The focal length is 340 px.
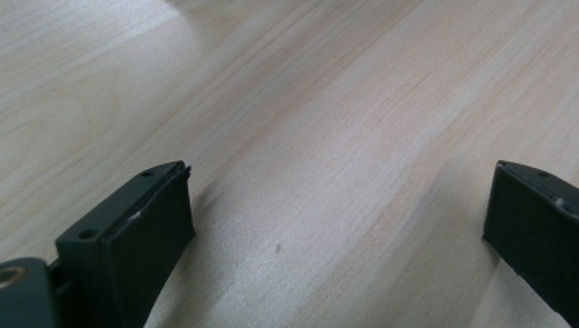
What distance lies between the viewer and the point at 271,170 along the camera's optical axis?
0.362 ft

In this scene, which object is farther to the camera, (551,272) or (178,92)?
(178,92)

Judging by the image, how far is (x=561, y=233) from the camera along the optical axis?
6.1 centimetres

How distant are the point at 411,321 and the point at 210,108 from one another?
9.3cm

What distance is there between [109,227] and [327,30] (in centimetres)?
11.1

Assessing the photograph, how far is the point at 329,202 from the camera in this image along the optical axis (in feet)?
0.345

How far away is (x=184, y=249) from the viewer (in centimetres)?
9.7

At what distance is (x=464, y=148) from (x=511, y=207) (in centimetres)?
4.1

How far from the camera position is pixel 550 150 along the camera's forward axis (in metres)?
0.110

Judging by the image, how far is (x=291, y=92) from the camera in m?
0.124

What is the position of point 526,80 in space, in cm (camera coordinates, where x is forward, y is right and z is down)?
(12.3, 9.0, -3.2)

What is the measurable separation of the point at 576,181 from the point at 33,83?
0.637 feet

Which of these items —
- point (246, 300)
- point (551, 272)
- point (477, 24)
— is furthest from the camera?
point (477, 24)

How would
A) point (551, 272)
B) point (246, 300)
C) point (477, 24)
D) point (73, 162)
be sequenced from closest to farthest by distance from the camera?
point (551, 272)
point (246, 300)
point (73, 162)
point (477, 24)

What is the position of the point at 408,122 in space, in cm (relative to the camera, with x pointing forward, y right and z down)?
(11.7, 4.2, -1.5)

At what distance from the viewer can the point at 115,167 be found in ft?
0.371

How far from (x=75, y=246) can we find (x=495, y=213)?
0.090m

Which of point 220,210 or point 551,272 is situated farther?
point 220,210

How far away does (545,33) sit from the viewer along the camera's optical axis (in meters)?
0.132

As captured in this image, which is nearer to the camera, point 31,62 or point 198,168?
point 198,168

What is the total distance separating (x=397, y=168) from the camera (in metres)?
0.109

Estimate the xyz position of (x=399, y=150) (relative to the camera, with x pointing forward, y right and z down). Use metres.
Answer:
(0.112, 0.037, -0.005)
